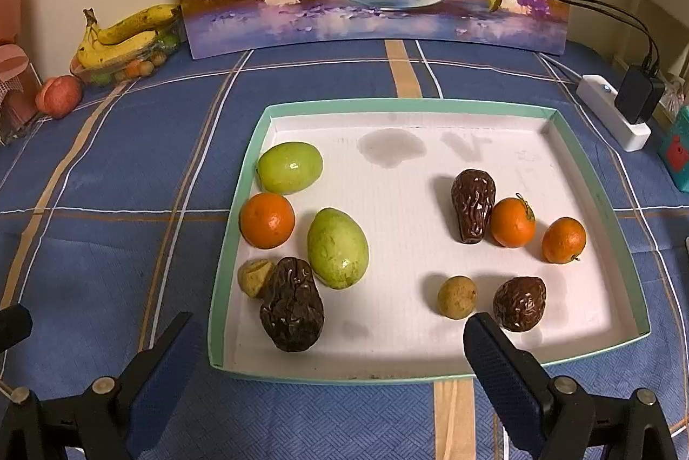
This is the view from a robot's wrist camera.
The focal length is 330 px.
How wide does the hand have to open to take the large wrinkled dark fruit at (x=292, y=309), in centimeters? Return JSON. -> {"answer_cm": 3.4}
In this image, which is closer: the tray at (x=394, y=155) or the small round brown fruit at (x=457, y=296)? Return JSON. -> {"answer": "small round brown fruit"}
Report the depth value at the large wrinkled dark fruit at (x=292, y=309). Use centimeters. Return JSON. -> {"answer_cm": 17.9}
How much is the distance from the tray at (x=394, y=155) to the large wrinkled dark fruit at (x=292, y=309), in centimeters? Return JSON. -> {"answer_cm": 16.4}
